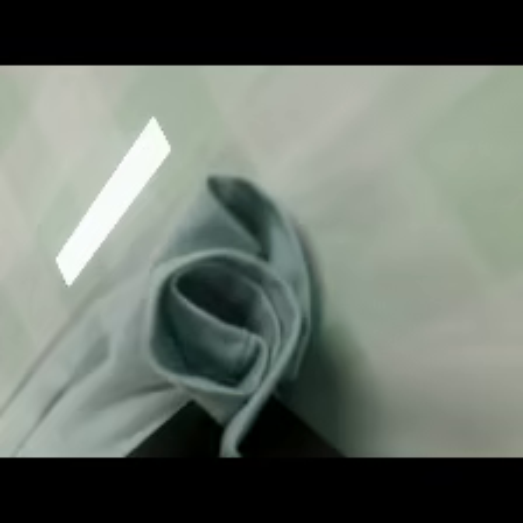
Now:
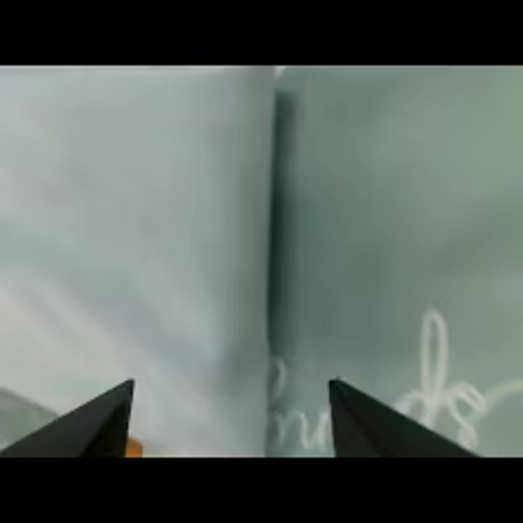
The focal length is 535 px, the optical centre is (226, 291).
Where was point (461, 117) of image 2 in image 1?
out of view
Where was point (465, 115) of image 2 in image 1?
out of view
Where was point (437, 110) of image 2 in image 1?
out of view
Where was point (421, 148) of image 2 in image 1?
out of view
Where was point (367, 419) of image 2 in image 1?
on the gripper
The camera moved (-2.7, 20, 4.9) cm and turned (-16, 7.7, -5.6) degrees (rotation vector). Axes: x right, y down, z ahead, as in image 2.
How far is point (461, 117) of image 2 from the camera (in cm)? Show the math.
Match in image 1: out of view, so can't triangulate
Depth by eye ≈ 14.0 cm
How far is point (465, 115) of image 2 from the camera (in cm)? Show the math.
Match in image 1: out of view, so can't triangulate
Depth by eye ≈ 13.9 cm
